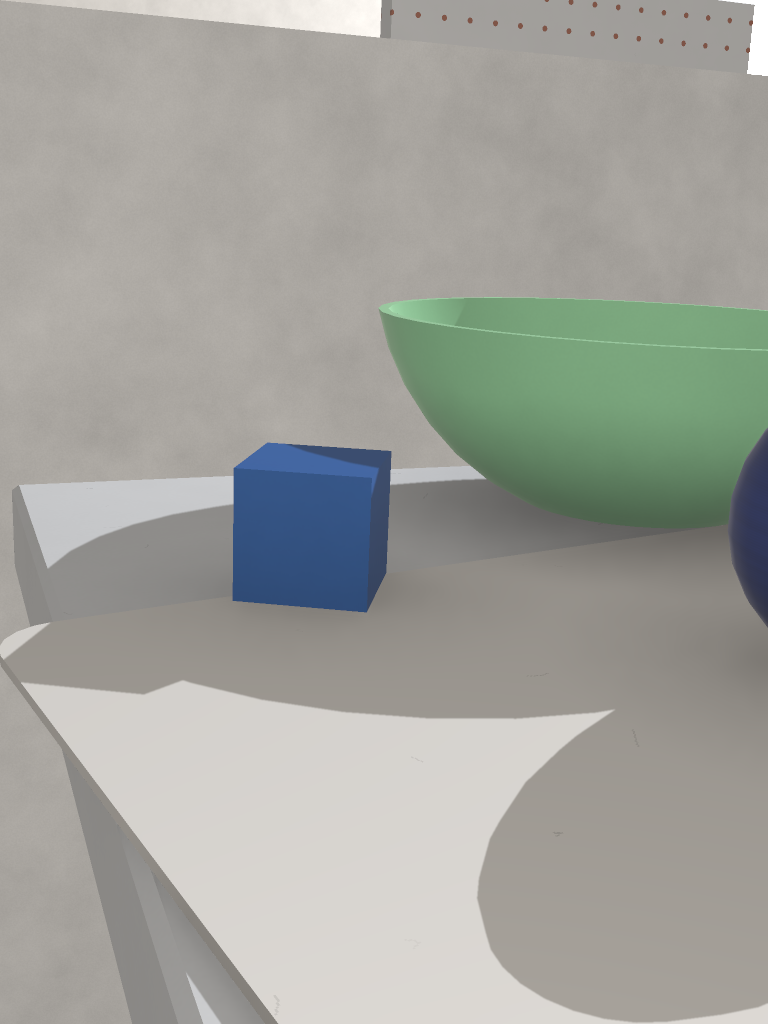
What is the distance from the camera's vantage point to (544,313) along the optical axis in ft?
1.36

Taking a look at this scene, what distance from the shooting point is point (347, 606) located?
0.25 m

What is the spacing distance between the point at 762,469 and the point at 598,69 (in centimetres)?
48.6

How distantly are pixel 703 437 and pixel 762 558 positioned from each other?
7.8 centimetres

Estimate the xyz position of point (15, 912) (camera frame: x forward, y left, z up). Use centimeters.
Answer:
(63.3, 19.9, -21.7)

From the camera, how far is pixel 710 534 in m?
0.32

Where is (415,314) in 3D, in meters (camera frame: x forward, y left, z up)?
(0.376, -0.010, 0.063)

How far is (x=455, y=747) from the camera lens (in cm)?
18.5

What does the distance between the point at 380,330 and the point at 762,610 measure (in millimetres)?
434

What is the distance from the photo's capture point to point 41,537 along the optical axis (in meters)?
0.30

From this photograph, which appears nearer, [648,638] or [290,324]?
[648,638]

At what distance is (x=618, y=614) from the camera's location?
0.25 metres

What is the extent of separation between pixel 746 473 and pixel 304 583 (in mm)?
92

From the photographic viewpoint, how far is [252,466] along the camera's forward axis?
0.24 m

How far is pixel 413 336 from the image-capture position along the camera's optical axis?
31.1 cm

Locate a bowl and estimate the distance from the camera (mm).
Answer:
(591, 399), 280 mm

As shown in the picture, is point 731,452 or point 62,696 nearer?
point 62,696
